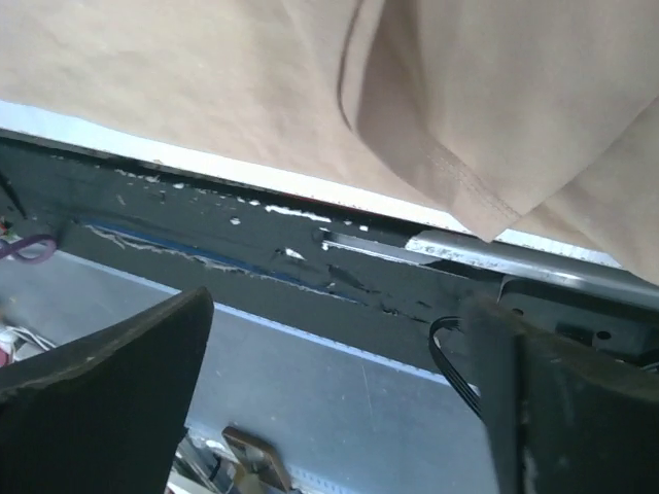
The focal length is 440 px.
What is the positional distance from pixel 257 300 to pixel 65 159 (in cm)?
17.2

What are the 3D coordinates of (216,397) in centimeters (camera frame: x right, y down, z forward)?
(-13.8, 18.5, 55.0)

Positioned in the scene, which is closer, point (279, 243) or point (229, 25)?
point (229, 25)

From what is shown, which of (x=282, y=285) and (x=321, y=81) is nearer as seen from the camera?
(x=321, y=81)

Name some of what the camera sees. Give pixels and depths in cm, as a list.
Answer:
- beige shirt (559, 93): 14.9 cm

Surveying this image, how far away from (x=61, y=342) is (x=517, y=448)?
75.2 cm

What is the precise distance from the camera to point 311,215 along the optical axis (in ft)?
0.82

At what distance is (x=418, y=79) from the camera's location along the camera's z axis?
0.17 m

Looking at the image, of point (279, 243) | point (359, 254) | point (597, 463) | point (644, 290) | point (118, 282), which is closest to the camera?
point (597, 463)

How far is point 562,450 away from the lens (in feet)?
0.25

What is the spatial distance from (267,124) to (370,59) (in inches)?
2.65

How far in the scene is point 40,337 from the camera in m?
0.72

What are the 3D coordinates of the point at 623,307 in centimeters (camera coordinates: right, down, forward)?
(13.6, 2.8, 19.6)

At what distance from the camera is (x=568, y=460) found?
0.07 m

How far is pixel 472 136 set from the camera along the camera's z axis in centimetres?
17.5

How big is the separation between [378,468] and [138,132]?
41.3 cm

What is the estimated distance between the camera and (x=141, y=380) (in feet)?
0.34

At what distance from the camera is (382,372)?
1.087 ft
